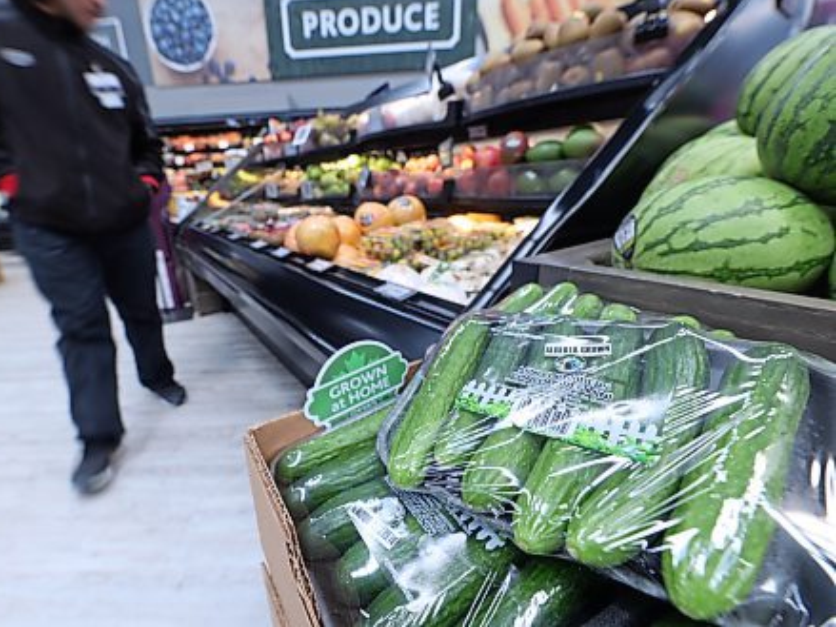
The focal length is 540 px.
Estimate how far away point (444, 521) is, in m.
0.58
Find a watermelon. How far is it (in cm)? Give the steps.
Position in the image: (709, 161)
Edge pixels: (644, 191), (755, 145)
Size in the image = √((755 − 644)² + (191 − 145)²) = 120 px
Actual size ≈ 16.9 cm
Distance = focal length × actual size ÷ size in the image = 540 × 16.9 ÷ 120 = 76.0 cm
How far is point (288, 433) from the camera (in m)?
0.70
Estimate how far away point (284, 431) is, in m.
0.70
